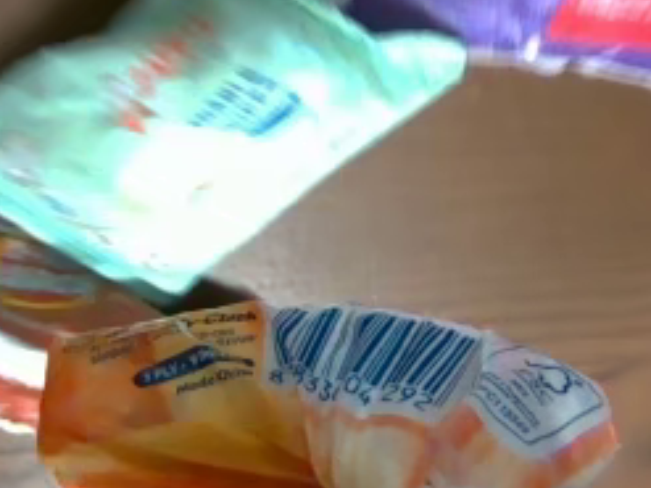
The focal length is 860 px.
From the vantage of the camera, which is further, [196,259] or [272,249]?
[272,249]

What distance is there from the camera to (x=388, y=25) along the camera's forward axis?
20.6 centimetres

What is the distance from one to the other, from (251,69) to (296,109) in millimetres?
14

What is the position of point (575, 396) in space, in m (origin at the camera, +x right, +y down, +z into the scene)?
(0.024, 0.015, 0.080)

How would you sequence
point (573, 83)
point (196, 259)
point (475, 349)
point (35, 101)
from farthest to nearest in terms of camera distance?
1. point (573, 83)
2. point (196, 259)
3. point (35, 101)
4. point (475, 349)

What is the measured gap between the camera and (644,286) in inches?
12.26

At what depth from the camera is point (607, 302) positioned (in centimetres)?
31.1

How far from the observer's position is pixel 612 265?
1.002 feet

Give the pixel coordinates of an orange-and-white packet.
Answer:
(201, 460)

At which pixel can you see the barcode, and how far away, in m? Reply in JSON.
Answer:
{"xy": [370, 354], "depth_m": 0.089}

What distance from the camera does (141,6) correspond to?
0.681 feet

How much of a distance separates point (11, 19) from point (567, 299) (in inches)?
7.97

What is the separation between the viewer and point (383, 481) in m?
0.076

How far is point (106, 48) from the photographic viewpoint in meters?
0.213

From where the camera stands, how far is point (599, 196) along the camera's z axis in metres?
0.294

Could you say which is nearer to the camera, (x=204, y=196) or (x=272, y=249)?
(x=204, y=196)

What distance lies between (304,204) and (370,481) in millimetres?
203

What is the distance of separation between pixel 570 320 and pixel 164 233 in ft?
0.512

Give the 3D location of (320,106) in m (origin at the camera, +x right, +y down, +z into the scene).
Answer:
(-0.001, -0.031, 0.196)
